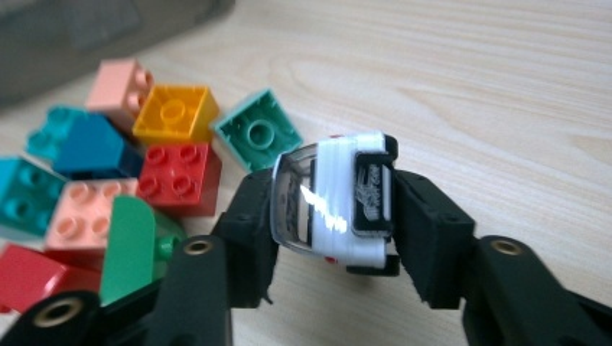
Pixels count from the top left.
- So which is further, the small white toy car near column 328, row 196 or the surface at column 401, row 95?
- It's the surface at column 401, row 95.
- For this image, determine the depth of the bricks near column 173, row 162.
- Close to 14.8 centimeters.
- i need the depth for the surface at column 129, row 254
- Around 11.7 centimeters.
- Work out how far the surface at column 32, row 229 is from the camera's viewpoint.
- 14.7 centimeters from the camera.
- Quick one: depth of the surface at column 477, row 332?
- Estimated at 6.3 centimeters.
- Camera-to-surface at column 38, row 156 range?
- Its depth is about 16.2 centimeters.
